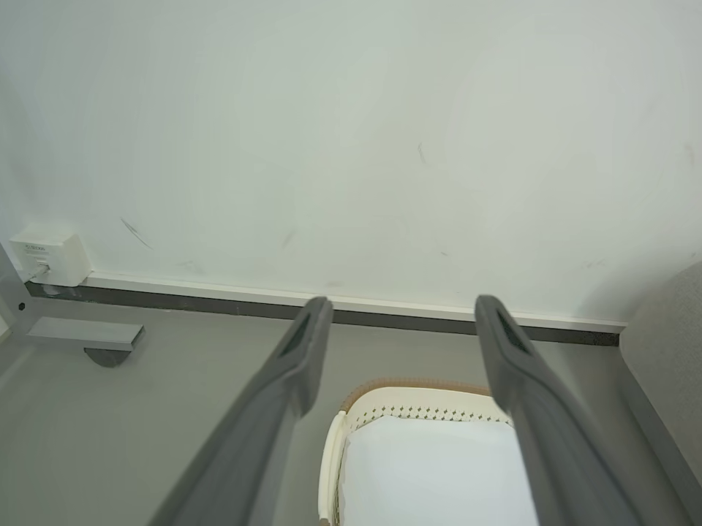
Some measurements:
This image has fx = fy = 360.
Give me the range from the camera to the basket @ 424,391. No need to be exact.
Roughly 479 millimeters

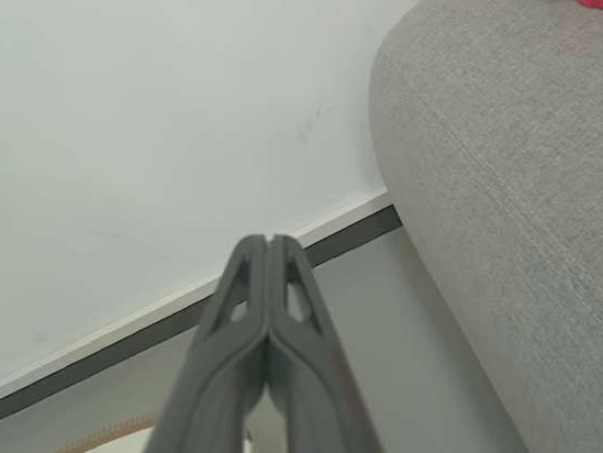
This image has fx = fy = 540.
Give me the range from the camera to the spot at pixel 400,170. No need to be exact.
Roughly 408 millimeters

